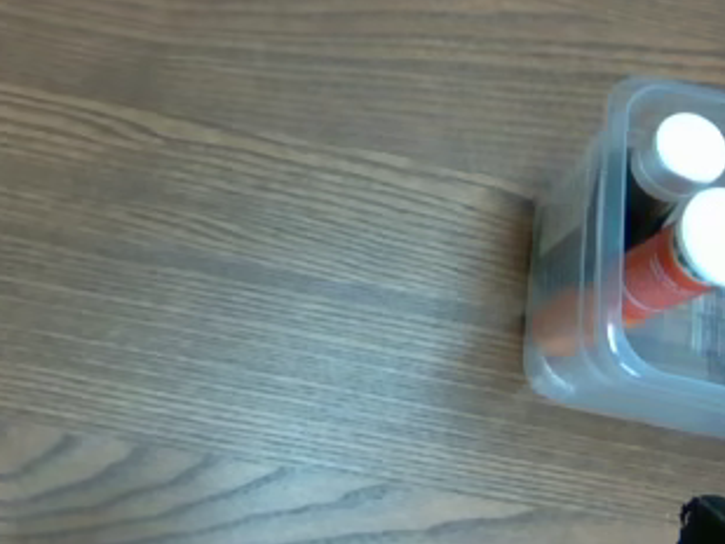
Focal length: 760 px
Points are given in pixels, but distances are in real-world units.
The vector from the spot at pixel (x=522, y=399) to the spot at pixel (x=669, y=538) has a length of 0.094 meters.
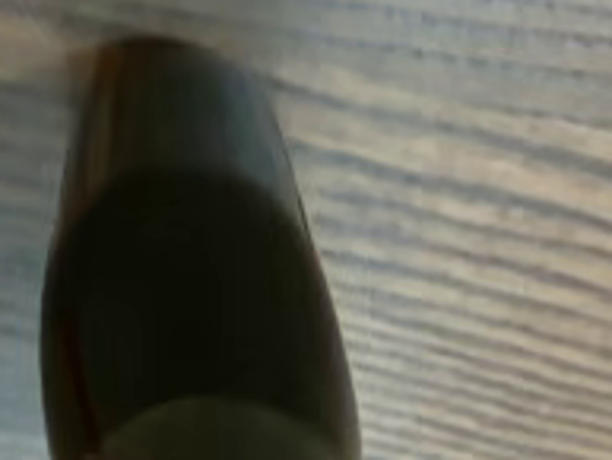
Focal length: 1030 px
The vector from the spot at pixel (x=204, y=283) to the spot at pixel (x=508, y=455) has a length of 0.113 meters.
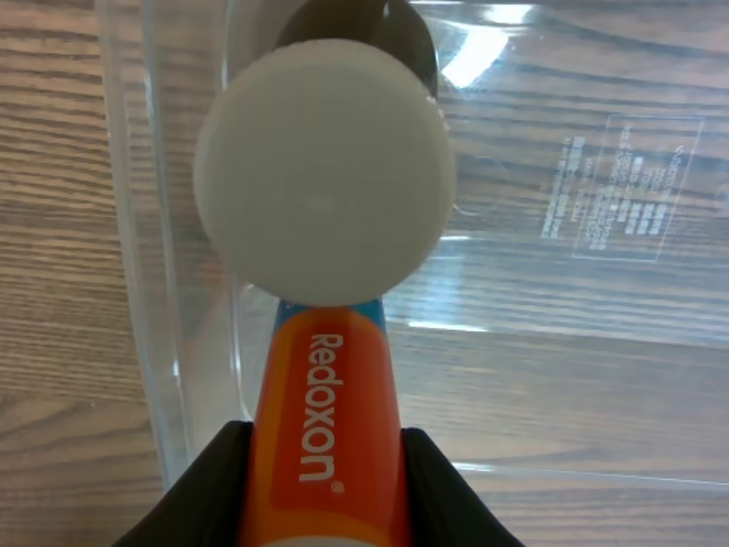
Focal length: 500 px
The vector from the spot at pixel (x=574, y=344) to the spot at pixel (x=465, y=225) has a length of 0.067 meters.
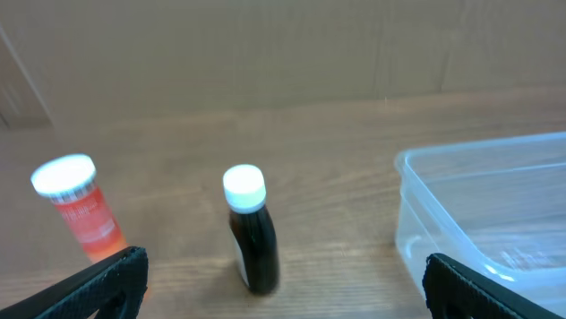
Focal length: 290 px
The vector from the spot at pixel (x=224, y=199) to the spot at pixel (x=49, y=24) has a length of 0.451 meters.
